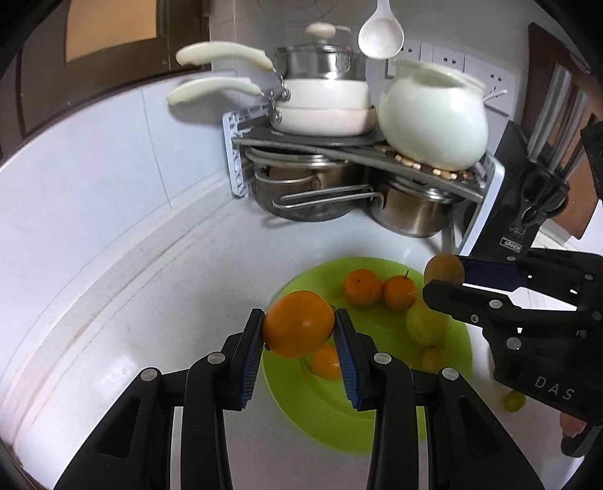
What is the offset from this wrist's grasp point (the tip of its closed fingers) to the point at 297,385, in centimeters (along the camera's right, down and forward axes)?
(-0.1, 7.7, 4.7)

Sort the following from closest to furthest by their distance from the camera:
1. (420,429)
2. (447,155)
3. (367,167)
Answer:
(420,429), (447,155), (367,167)

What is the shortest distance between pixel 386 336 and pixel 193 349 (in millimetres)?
204

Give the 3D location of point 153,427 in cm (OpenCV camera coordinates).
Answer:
(-4.1, 4.9, 4.2)

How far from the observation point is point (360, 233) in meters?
0.352

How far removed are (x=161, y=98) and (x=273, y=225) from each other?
26.8 centimetres

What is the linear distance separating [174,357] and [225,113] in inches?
14.81

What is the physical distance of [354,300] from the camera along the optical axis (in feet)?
0.763

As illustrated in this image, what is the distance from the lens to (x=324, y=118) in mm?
269

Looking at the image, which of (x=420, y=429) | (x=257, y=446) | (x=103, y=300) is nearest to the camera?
(x=420, y=429)

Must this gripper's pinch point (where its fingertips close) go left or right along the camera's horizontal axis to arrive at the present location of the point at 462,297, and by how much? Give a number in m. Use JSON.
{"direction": "right", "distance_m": 0.084}

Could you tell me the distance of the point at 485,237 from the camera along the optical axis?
0.258 meters

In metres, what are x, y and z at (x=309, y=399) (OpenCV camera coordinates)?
(0.009, 0.122, 0.169)

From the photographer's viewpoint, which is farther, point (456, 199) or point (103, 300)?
point (456, 199)

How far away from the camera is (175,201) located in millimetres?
326

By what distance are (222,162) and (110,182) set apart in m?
0.212

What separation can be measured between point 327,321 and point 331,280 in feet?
0.528

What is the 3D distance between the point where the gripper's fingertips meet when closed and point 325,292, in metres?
0.130

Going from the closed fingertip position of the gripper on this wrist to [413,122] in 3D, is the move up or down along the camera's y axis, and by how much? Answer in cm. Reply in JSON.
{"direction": "up", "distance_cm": 18.0}

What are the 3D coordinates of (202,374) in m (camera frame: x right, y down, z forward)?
(-0.032, 0.040, 0.065)

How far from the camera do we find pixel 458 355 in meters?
0.183

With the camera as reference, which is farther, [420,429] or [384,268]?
[384,268]

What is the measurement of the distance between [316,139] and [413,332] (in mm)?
263

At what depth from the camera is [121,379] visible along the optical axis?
17.3 cm

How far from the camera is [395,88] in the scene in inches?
7.87

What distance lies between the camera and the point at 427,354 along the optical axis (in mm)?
182

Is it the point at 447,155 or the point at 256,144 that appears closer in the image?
the point at 447,155
